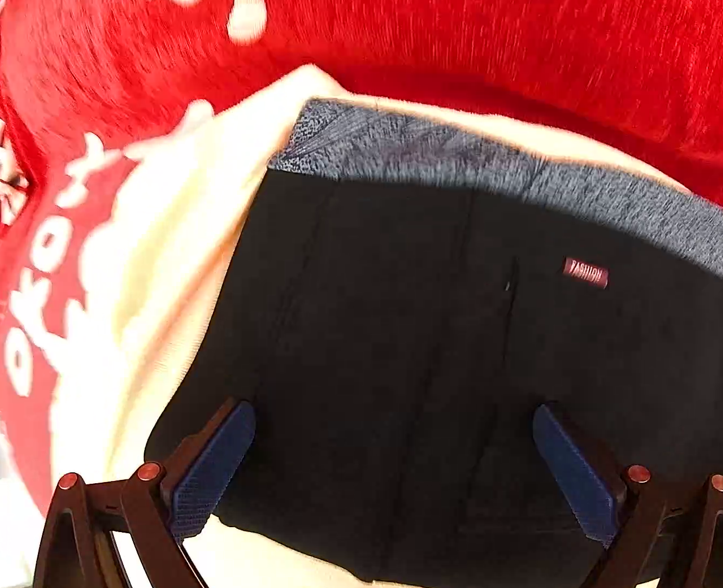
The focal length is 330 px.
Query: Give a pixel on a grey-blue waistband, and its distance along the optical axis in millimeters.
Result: (x=497, y=163), 145 mm
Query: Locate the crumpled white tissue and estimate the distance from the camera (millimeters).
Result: Crumpled white tissue not visible.
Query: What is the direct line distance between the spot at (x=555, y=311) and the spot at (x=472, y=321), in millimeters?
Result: 36
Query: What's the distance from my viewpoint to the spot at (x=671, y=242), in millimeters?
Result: 118
